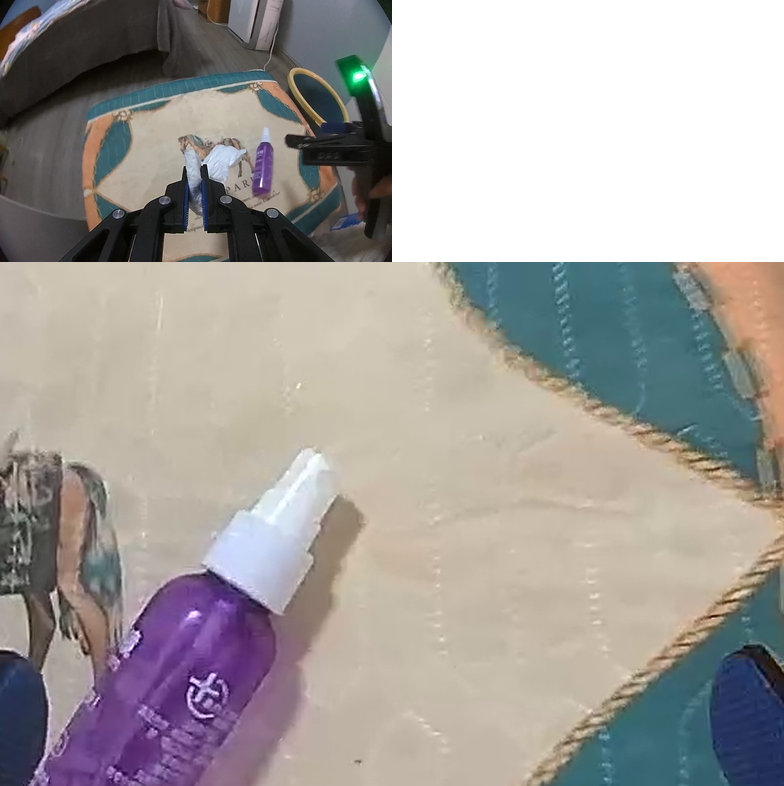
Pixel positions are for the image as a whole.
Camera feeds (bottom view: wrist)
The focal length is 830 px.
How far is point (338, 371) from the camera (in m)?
0.220
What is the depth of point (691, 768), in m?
0.173
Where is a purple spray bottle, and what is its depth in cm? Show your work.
Location: (174, 739)
Edges: (118, 647), (238, 721)
Size in the image = √((238 - 118)² + (721 - 647)²) = 141 px
True size ≈ 3.1 cm
Distance from the camera = focal length × true size / size in the image = 830 × 3.1 / 141 = 18.2 cm
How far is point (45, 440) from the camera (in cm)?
22.0
